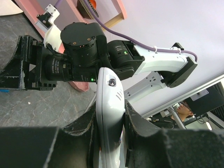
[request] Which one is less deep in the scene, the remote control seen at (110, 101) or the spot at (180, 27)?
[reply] the remote control seen at (110, 101)
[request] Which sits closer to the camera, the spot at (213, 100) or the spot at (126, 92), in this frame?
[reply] the spot at (126, 92)
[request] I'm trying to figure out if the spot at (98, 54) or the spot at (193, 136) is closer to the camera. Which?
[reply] the spot at (193, 136)
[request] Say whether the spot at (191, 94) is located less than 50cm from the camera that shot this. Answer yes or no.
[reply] no
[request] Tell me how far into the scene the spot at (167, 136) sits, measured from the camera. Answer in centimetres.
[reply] around 3.4cm
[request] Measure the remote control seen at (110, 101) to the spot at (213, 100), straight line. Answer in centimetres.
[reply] around 106.4cm
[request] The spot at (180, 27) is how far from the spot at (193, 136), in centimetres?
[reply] around 86.2cm
